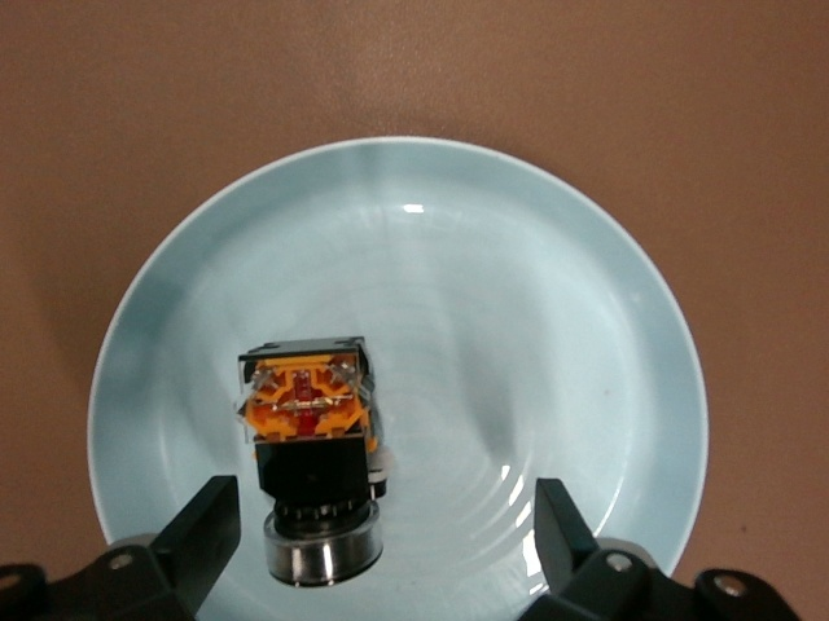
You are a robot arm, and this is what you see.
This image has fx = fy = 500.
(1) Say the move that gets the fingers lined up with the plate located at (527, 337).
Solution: Move the gripper 2 in to the right and 2 in up.
